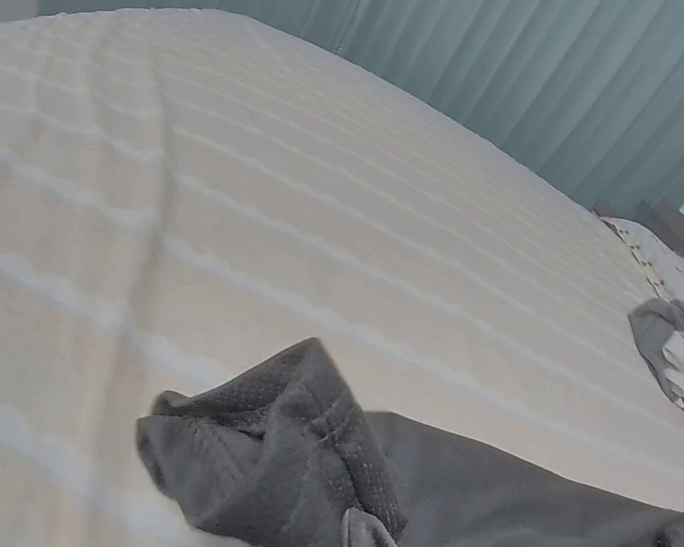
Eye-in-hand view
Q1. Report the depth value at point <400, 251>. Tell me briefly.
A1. The range from the camera to point <400, 251> is 36.0 centimeters.

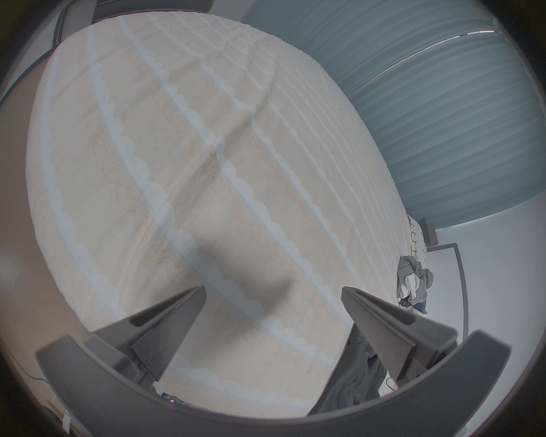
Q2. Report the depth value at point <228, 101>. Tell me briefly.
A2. The range from the camera to point <228, 101> is 16.3 centimeters.

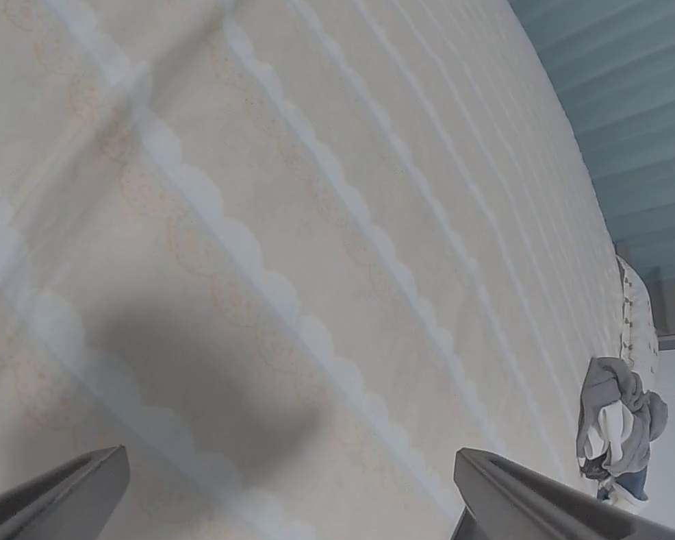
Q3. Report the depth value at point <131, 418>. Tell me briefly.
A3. The range from the camera to point <131, 418> is 10.7 centimeters.

